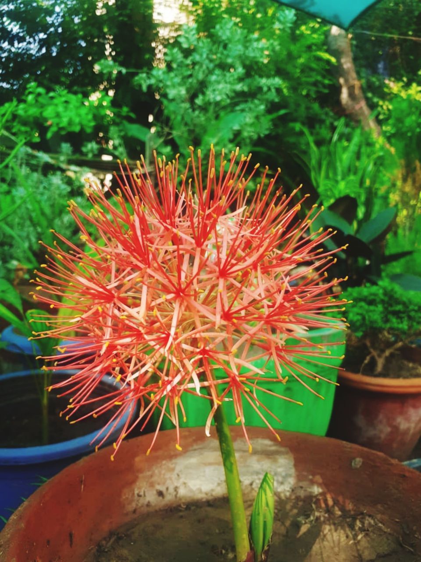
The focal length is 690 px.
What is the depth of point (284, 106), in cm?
152.5
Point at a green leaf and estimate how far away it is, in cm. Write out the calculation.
Pixel: (376, 225)
Opposite edges: (361, 239), (395, 209)
Size in the image = sqrt((395 - 361)**2 + (239 - 209)**2) = 45 px
Actual size ~ 7.3 cm
Distance = focal length * actual size / size in the image = 690 * 7.3 / 45 = 111.9 cm
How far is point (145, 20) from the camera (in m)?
1.293
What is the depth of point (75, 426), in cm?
93.1
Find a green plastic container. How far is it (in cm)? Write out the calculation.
Pixel: (292, 389)
Opposite edges: (160, 427), (336, 375)
Size in the image = sqrt((336 - 160)**2 + (427 - 375)**2) = 184 px
Actual size ~ 23.9 cm
Distance = focal length * actual size / size in the image = 690 * 23.9 / 184 = 89.6 cm
